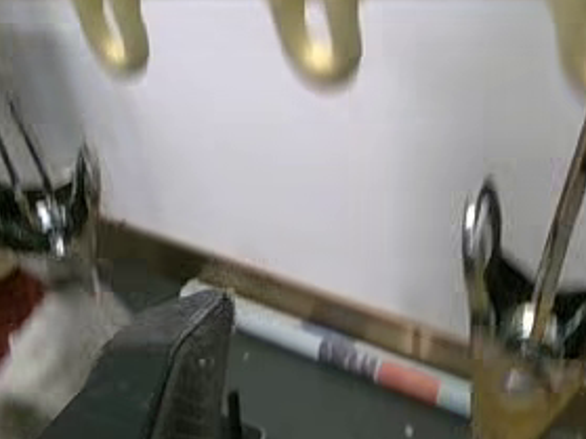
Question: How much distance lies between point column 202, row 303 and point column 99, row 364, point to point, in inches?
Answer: 0.8 in.

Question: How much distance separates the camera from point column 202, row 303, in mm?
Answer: 98 mm.

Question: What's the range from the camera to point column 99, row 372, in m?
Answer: 0.079 m.

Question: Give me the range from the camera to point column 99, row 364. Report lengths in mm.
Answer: 81 mm.

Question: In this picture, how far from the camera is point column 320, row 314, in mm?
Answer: 1201 mm.

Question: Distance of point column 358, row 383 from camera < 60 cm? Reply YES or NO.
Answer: NO.

